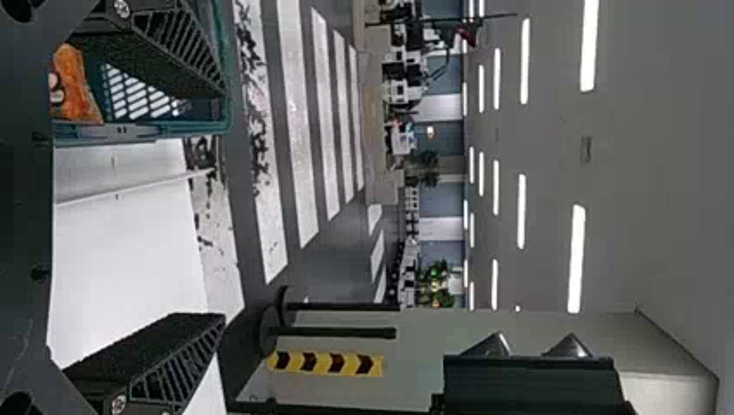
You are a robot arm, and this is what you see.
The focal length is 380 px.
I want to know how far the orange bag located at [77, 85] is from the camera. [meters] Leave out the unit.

0.33

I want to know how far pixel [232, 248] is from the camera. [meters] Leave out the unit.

2.17

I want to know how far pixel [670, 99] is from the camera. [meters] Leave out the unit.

2.43

